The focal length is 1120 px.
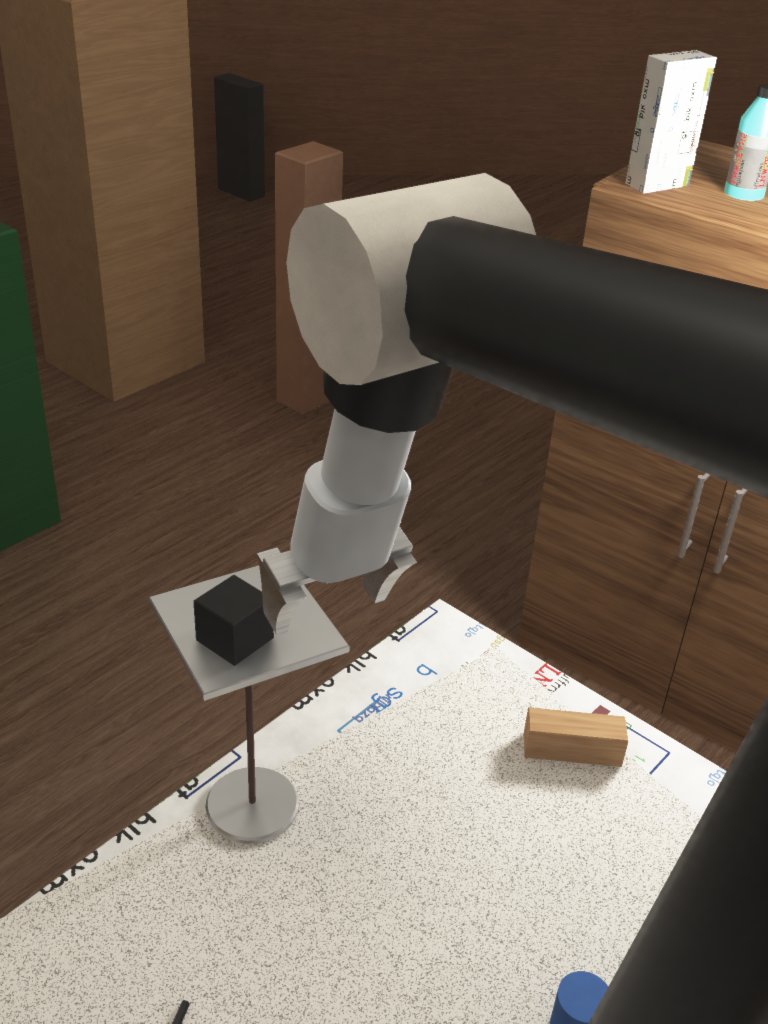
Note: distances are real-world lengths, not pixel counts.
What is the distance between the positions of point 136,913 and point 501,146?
3.676 m

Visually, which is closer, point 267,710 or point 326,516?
point 326,516

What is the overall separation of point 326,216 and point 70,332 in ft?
7.837

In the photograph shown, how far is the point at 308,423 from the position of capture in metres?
2.702

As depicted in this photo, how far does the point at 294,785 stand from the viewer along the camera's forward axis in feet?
3.427

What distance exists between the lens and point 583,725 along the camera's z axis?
3.520 ft

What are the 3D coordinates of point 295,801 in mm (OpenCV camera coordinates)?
(-81, 264, 1020)

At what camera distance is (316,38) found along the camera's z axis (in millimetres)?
3809

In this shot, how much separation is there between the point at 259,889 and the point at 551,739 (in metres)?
0.308

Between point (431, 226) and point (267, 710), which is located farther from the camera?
point (267, 710)

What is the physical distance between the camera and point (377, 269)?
0.464 meters

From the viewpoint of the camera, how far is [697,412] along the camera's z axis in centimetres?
34.5

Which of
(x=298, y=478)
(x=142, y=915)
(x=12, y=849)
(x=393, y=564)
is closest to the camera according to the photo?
(x=393, y=564)

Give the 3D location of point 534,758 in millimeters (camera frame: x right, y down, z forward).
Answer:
(146, 239, 1084)

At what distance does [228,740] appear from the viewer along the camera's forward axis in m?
1.878

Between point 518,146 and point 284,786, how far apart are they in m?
3.549

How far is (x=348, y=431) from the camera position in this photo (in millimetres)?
567
